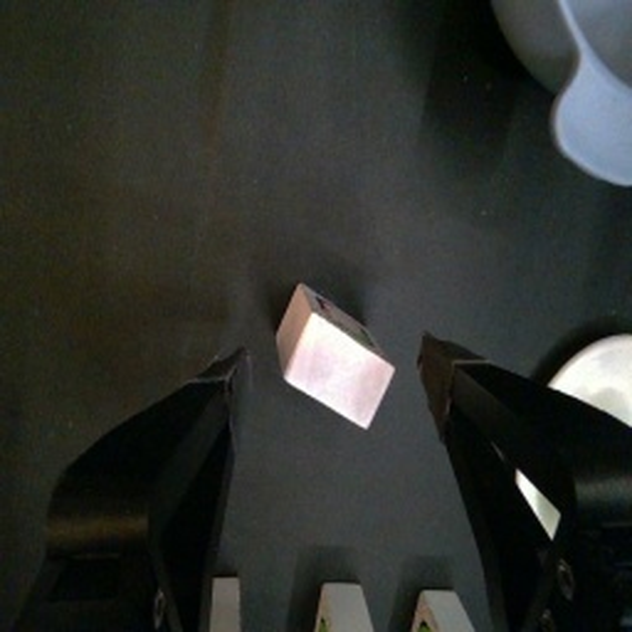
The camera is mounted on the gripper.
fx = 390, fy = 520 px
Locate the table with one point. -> (149, 174)
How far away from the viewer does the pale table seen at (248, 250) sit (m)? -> Can't see any pale table.
